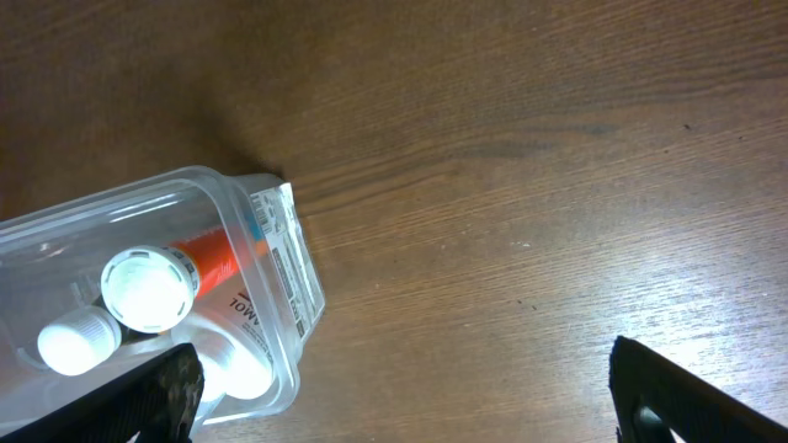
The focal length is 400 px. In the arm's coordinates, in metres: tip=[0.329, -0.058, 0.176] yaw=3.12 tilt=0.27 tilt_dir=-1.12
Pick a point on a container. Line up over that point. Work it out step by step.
Container: at (62, 241)
Spot straight below the gripper: (425, 220)
Error right in the picture ≈ -0.290 m
Error up in the picture ≈ -0.027 m
Picture right, in the arm's axes = (cos(yaw), sin(yaw)) = (cos(3.12), sin(3.12)) = (-1.000, 0.022)
Picture up, in the arm's axes = (-sin(yaw), cos(yaw)) = (-0.022, -1.000)
Move = error right × picture right + error up × picture up = -0.290 × (-1.000, 0.022) + (-0.027) × (-0.022, -1.000) = (0.291, 0.021) m
Target = tip + move = (0.329, -0.058) + (0.291, 0.021) = (0.620, -0.037) m
Length of the move = √(0.291² + 0.021²) = 0.292 m
Lined up already (within 0.02 m)? 0.292 ≥ 0.02, so no
